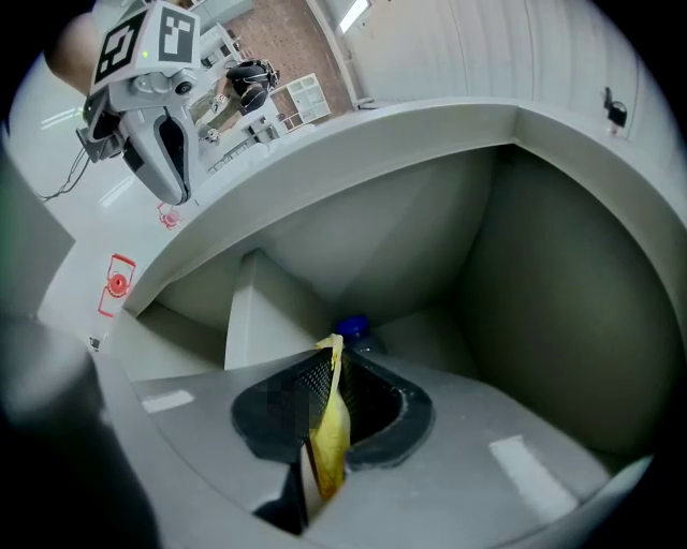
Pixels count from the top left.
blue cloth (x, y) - No blue cloth in this image.
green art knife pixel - Not in frame.
